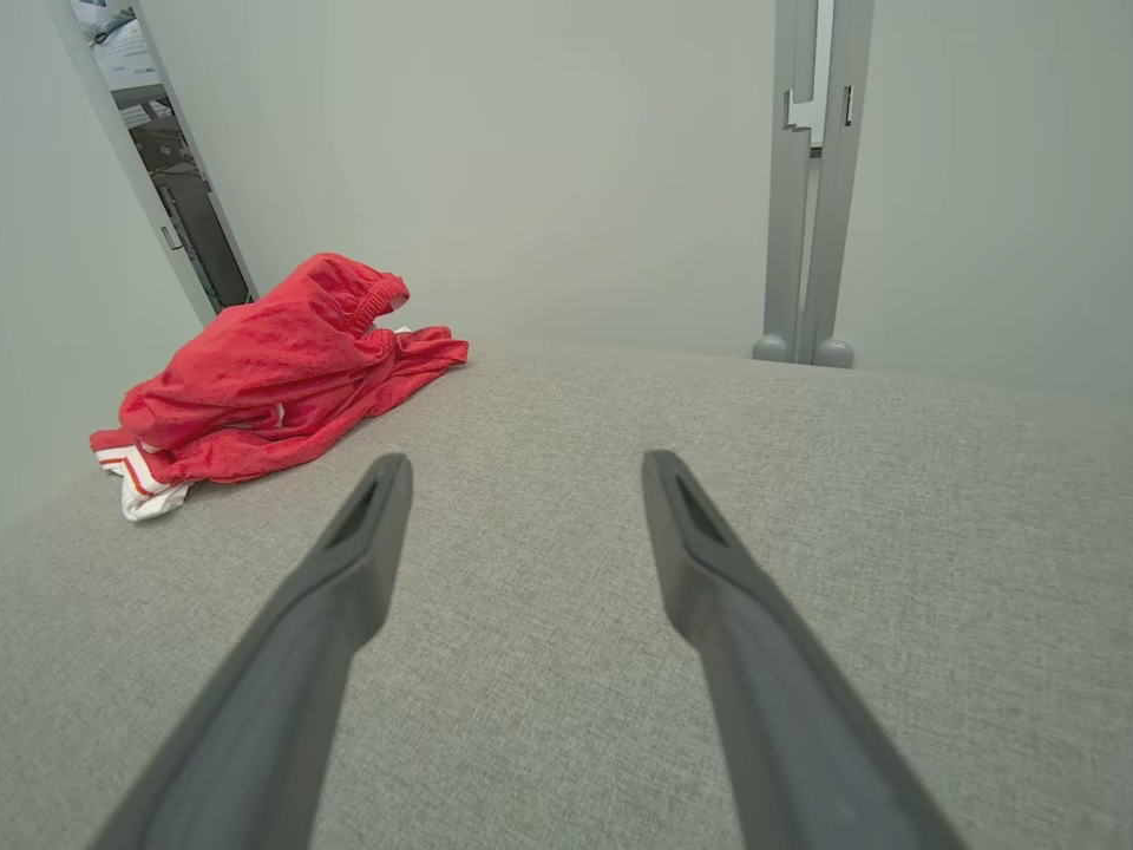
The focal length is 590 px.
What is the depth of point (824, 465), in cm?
29.1
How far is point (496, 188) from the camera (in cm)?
77.4
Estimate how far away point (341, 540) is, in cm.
8.7
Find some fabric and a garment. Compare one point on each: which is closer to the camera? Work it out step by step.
Fabric: at (1001, 538), depth ≈ 23.5 cm
Garment: at (293, 367), depth ≈ 37.8 cm
Compare the depths: 23.5 < 37.8
Closer to the camera: fabric
